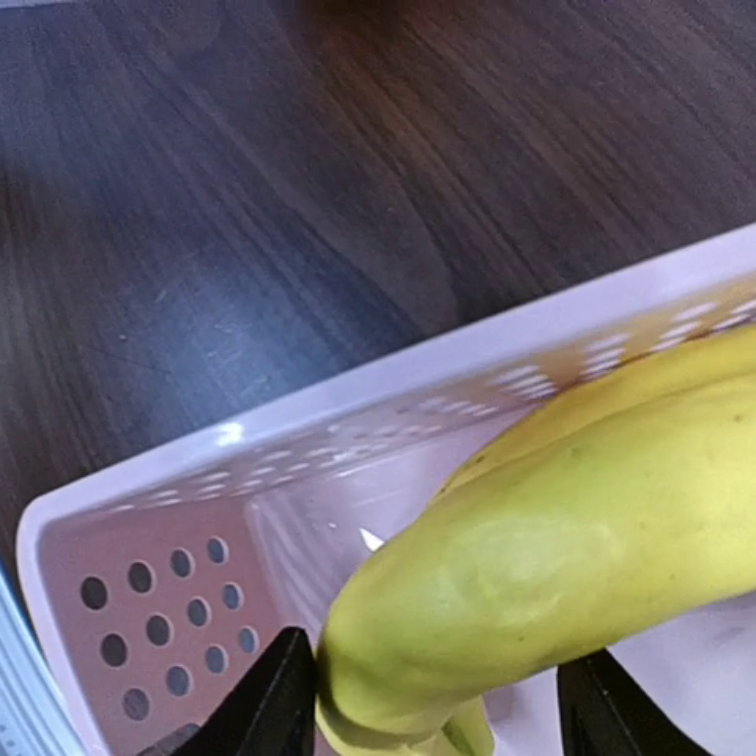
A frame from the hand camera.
**Question:** my fingertips and the banana @ (x=703, y=487), less than 3 centimetres apart?
**Answer:** nope

**Question:** Left/right offset of the basket @ (x=164, y=566) with respect to the end effector, in centimeters? Just the number. Positive means right.
**Answer:** -7.3

**Question:** How far must I push the gripper forward so the fingertips line up with the basket @ (x=164, y=566), in centimeters? Just the number.
**Answer:** 2.8

